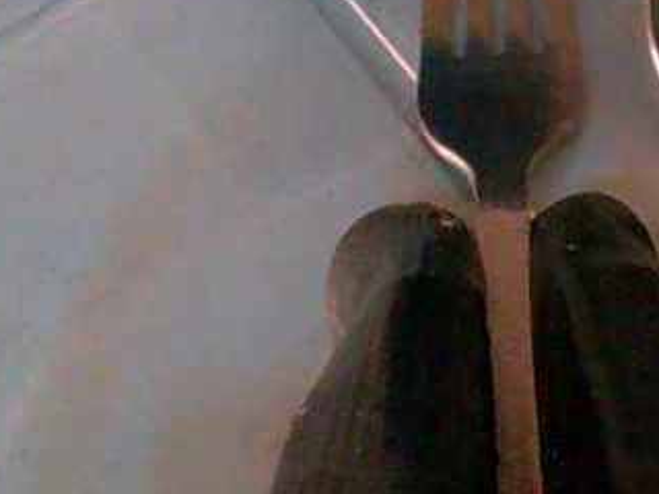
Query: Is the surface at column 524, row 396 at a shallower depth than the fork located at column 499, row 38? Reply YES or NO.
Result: YES
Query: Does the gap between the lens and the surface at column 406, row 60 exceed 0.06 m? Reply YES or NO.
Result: YES
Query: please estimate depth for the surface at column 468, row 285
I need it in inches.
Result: ~3.1 in
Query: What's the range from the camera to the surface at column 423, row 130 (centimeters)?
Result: ~11.4 cm
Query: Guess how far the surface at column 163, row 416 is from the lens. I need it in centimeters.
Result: ~10.6 cm
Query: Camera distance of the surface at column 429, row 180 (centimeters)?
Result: ~11.1 cm
